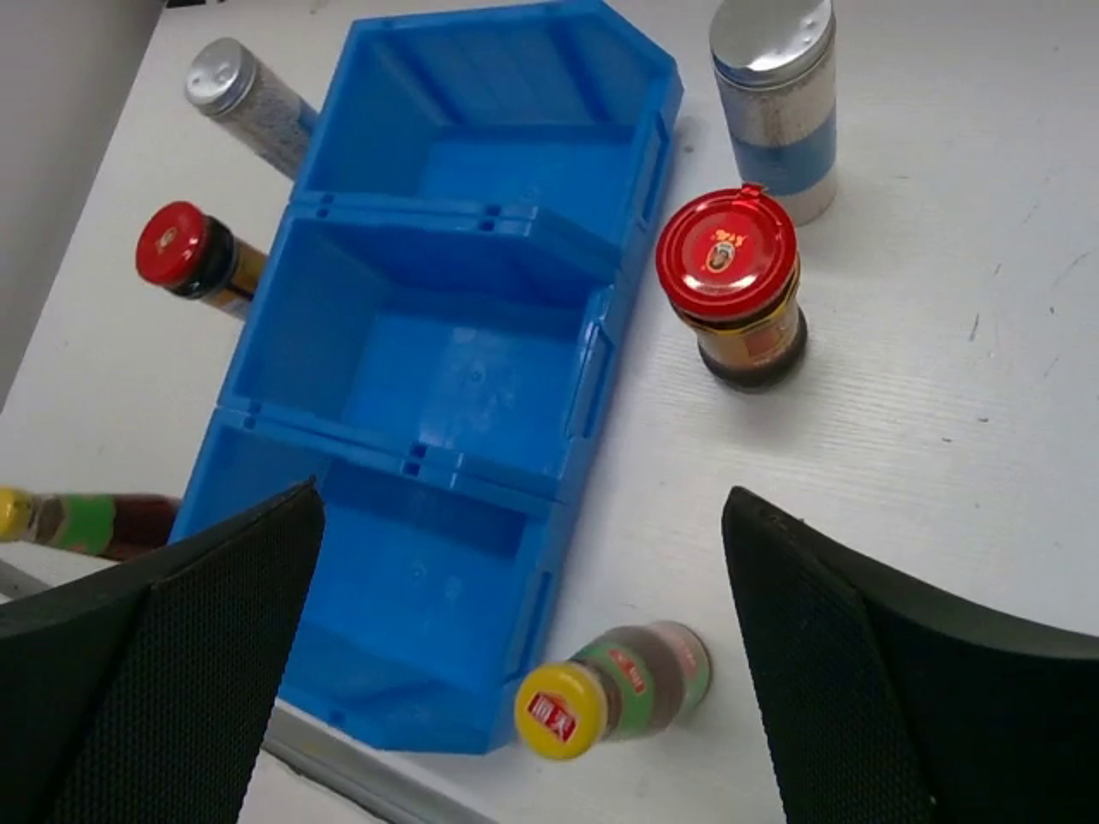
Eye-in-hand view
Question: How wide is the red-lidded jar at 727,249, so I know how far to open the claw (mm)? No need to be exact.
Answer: 58 millimetres.

